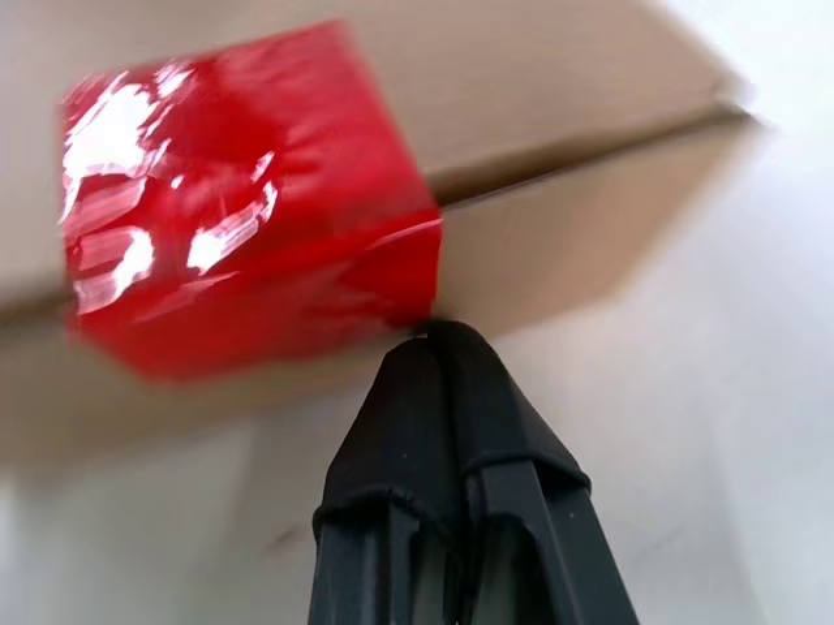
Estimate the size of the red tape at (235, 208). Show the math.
True size ≈ 4.4 cm
Opposite edges: (65, 247), (414, 168)
Apparent size = √((414 - 65)² + (247 - 168)²) = 358 px
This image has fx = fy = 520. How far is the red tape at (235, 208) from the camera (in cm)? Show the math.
Depth = focal length × true size / apparent size = 520 × 4.4 / 358 = 6.4 cm
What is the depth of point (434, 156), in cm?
7.0
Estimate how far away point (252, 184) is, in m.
0.065
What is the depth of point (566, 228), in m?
0.082
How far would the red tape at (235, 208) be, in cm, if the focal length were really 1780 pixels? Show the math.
Depth = focal length × true size / apparent size = 1780 × 4.4 / 358 = 21.9 cm
